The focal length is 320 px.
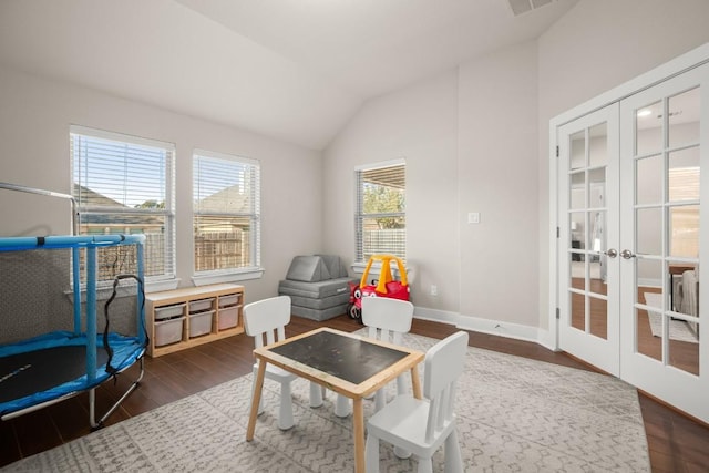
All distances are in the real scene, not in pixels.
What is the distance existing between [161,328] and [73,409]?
1.03m

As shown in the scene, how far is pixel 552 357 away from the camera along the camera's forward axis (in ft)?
9.96

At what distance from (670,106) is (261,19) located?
3.36m

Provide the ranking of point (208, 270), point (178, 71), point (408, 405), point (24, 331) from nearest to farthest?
point (408, 405) → point (24, 331) → point (178, 71) → point (208, 270)

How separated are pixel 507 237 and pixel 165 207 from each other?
156 inches

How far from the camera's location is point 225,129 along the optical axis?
4.30 meters

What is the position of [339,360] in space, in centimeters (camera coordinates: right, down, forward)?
(-8, 64, 166)

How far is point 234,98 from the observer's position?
12.9ft

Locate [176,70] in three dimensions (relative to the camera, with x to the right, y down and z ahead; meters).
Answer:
(-1.83, -1.71, 3.32)

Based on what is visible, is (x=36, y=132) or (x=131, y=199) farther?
(x=131, y=199)

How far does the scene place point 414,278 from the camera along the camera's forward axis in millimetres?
4484

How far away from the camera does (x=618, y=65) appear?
8.25 ft

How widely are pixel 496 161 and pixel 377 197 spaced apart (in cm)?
186

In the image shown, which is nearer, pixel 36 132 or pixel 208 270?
pixel 36 132

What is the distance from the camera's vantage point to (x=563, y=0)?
287cm

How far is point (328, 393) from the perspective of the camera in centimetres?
242

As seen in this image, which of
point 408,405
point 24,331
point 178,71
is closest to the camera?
point 408,405

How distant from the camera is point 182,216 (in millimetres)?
3885

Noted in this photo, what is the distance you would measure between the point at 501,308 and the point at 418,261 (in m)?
1.21

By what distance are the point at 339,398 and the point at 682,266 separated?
8.00 feet

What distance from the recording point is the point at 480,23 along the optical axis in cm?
319

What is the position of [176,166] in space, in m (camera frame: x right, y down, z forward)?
(-2.11, -0.83, 3.82)

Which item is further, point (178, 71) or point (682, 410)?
point (178, 71)
